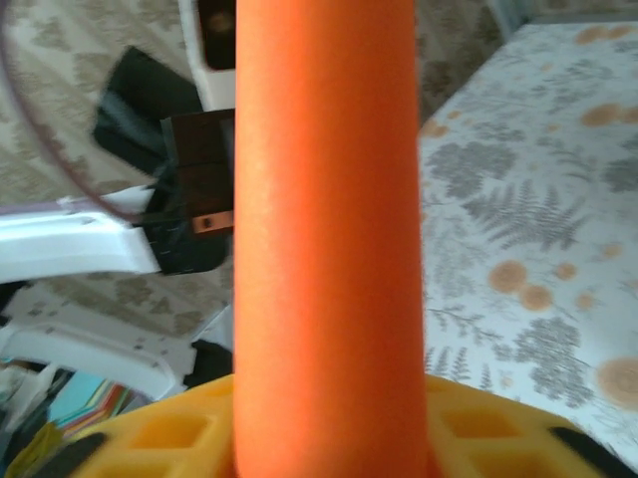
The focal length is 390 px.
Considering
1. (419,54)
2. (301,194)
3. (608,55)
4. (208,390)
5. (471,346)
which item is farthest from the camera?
(419,54)

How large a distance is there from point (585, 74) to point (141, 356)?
66.7cm

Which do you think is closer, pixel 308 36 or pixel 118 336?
pixel 308 36

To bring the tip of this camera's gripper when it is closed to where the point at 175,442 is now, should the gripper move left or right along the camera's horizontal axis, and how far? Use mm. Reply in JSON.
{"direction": "left", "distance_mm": 28}

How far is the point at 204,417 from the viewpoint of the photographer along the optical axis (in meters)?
0.07

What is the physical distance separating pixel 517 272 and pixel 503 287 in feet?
0.07

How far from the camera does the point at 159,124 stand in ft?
0.81

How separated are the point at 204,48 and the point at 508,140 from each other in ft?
1.59

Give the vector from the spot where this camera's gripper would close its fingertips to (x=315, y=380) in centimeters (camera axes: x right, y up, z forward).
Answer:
(-0.2, 1.6, -4.1)

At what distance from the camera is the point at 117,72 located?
0.23m

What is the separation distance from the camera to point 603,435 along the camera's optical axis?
297 millimetres

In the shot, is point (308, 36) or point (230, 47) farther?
point (230, 47)

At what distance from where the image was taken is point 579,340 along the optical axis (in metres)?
0.34

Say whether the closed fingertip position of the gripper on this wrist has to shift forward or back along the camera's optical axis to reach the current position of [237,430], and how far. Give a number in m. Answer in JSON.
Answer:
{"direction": "back", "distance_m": 0.034}

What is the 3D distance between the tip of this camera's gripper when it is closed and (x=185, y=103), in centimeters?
22.1

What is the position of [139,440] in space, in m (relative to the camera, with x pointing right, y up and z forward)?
(-0.029, -0.032, 0.062)

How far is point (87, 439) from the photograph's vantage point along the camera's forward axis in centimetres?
6.1

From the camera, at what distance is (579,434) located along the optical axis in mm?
61

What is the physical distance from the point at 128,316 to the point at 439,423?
82.3 centimetres

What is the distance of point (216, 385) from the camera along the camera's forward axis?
80 millimetres

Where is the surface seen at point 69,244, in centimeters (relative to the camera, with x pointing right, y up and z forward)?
(-19.8, -0.5, 30.3)

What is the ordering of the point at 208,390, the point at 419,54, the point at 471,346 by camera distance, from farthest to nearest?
the point at 419,54
the point at 471,346
the point at 208,390

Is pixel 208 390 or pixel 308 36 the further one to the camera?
pixel 208 390

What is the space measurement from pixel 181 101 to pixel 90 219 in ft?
0.42

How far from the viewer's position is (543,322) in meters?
0.37

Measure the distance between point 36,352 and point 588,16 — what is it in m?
0.85

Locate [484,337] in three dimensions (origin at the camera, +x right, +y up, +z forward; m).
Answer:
(0.170, -0.103, 0.405)
